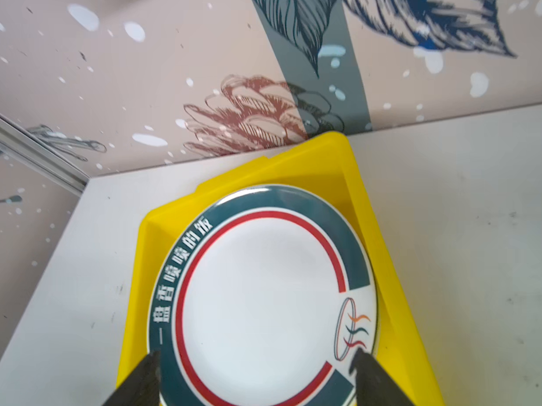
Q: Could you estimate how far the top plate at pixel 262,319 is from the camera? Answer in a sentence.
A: The distance from the camera to the top plate at pixel 262,319 is 0.257 meters.
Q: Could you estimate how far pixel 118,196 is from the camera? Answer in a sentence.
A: The distance from the camera to pixel 118,196 is 0.560 meters.
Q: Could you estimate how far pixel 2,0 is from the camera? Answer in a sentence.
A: The distance from the camera to pixel 2,0 is 0.337 meters.
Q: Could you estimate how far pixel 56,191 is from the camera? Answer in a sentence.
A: The distance from the camera to pixel 56,191 is 0.636 meters.
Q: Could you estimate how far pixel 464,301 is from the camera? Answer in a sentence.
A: The distance from the camera to pixel 464,301 is 0.261 meters.
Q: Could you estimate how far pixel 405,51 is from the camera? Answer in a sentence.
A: The distance from the camera to pixel 405,51 is 0.314 meters.
